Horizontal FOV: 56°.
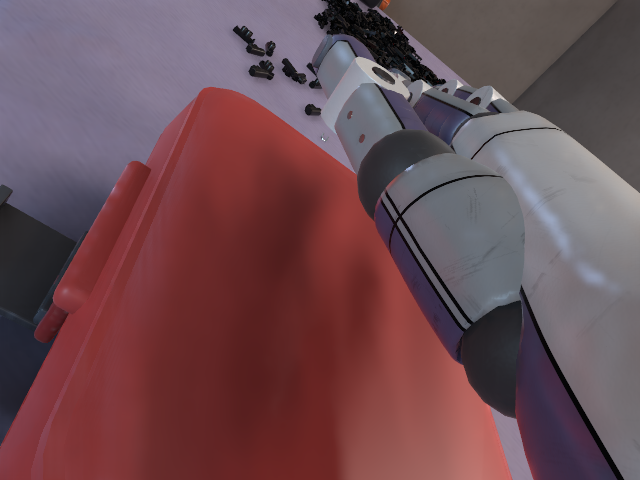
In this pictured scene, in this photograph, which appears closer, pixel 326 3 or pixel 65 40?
pixel 65 40

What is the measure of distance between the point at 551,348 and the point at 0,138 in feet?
0.769

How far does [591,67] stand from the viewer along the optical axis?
4550 mm

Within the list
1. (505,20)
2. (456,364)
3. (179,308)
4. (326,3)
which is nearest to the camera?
(179,308)

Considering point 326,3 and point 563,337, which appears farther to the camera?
point 326,3

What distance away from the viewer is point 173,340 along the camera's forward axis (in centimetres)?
12.3

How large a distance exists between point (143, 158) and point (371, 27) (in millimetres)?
784

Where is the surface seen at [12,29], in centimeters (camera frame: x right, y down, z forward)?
(-15.4, -10.6, 30.3)

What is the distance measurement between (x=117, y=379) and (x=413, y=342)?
4.19 inches

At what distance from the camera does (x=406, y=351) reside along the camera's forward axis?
0.185 metres

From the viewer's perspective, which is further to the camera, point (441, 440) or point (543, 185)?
point (441, 440)

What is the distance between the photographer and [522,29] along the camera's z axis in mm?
4683

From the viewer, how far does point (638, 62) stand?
4.217m

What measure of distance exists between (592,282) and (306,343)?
0.083 m

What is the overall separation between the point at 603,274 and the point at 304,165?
0.160 metres

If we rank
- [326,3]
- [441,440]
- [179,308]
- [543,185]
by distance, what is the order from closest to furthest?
1. [543,185]
2. [179,308]
3. [441,440]
4. [326,3]

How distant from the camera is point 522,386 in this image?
8.7 cm

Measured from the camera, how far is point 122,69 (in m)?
0.355

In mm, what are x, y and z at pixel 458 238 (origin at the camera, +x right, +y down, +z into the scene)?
(24, 0, 104)

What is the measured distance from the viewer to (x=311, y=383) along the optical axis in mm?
143

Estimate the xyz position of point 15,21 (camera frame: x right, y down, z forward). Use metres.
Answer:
(-0.157, -0.113, 0.311)

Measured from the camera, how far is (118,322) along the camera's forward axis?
12.1 cm
